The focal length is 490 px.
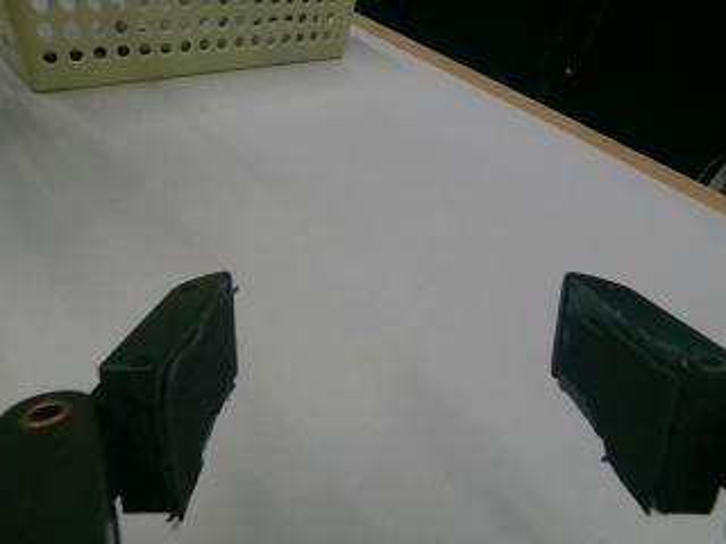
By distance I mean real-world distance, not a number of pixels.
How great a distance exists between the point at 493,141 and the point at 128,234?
0.278 metres

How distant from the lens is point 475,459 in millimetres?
176

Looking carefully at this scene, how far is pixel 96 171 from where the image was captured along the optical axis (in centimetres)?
25.8

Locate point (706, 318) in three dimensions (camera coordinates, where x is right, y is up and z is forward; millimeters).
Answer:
(185, -25, 267)

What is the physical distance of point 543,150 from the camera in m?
0.393

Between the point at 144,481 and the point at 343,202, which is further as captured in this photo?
the point at 343,202

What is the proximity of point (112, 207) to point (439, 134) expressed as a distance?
0.784 feet

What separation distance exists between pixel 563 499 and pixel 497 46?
1.751 meters

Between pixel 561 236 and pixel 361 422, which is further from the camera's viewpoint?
pixel 561 236

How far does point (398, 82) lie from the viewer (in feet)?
1.457

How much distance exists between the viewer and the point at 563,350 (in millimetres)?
100

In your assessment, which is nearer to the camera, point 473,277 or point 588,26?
point 473,277

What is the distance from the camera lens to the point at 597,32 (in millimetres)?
1762

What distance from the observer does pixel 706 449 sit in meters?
0.070

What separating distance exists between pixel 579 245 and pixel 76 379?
267 millimetres

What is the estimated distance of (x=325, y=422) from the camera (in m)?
0.175

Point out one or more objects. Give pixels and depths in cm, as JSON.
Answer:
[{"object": "basket", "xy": [155, 37], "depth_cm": 33.6}]

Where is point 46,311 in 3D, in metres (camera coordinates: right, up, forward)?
(-0.121, -0.015, 0.185)
